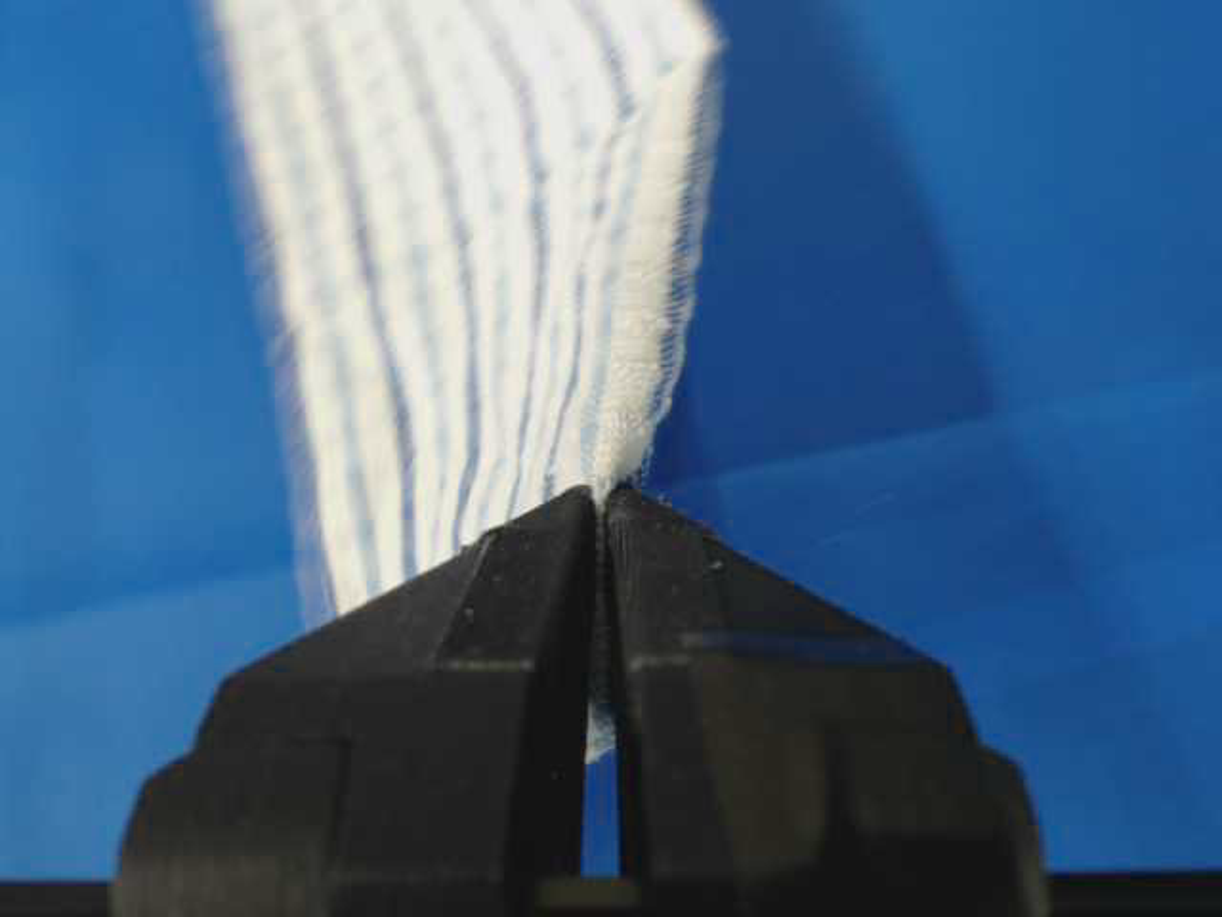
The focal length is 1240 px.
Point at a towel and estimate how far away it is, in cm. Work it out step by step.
Location: (480, 268)
Edge pixels: (277, 306), (702, 228)
Span in pixels = √((702 − 277)² + (306 − 228)²) = 432 px
Actual span ≈ 10.7 cm
Depth = focal length × actual span ÷ span in pixels = 1240 × 10.7 ÷ 432 = 30.7 cm
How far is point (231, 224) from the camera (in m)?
0.322
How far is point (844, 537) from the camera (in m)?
0.275
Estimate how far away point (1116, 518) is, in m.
0.268
